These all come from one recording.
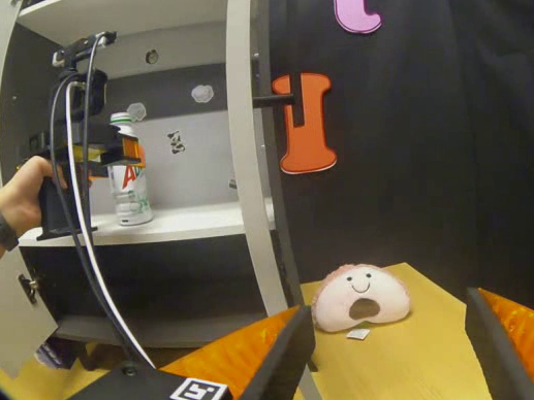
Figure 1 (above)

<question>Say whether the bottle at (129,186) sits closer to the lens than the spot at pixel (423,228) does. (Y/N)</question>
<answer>Y</answer>
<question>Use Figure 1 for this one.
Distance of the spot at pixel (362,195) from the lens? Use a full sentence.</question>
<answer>The camera sees the spot at pixel (362,195) at a depth of 35.3 in.</answer>
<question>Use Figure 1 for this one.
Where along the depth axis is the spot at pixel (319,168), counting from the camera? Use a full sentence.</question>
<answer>From the lens, the spot at pixel (319,168) is about 33.7 in away.</answer>
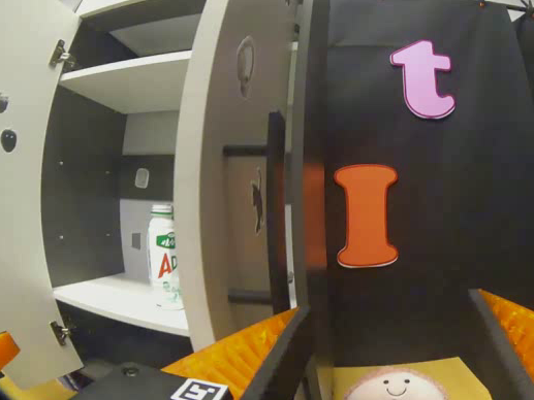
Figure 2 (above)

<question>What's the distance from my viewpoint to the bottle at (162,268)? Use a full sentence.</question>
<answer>The bottle at (162,268) appears at a camera distance of 21.3 in.</answer>
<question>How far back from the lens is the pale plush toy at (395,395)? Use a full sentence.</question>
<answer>Along the camera's viewing axis, the pale plush toy at (395,395) is 21.7 in out.</answer>
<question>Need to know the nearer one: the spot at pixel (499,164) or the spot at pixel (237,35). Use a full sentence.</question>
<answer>Comparing the spot at pixel (499,164) and the spot at pixel (237,35), the smaller distance from the camera belongs to the spot at pixel (237,35).</answer>
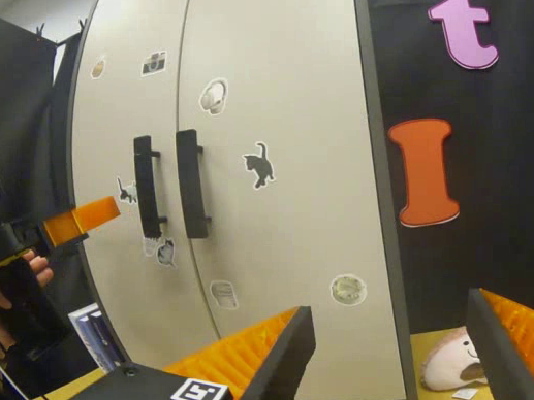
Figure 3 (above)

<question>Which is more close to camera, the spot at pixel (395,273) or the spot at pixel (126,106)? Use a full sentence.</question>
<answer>Between the spot at pixel (395,273) and the spot at pixel (126,106), the one closer to the camera is the spot at pixel (395,273).</answer>
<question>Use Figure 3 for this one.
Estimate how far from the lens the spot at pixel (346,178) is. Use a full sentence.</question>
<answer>In camera coordinates, the spot at pixel (346,178) has a depth of 14.2 in.</answer>
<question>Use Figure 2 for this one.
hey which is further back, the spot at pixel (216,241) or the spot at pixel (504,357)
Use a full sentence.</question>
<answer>Of the two, the spot at pixel (216,241) and the spot at pixel (504,357), the farther is the spot at pixel (216,241).</answer>
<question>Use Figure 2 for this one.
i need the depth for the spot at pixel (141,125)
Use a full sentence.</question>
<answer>The depth of the spot at pixel (141,125) is 31.5 in.</answer>
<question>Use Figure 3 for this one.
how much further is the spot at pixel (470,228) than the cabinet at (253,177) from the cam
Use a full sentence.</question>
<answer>The distance from the camera to the spot at pixel (470,228) exceeds that to the cabinet at (253,177) by 13.8 in.</answer>
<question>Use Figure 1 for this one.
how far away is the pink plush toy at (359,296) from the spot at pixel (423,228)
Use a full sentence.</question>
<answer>The distance from the spot at pixel (423,228) to the pink plush toy at (359,296) is 15.5 in.</answer>
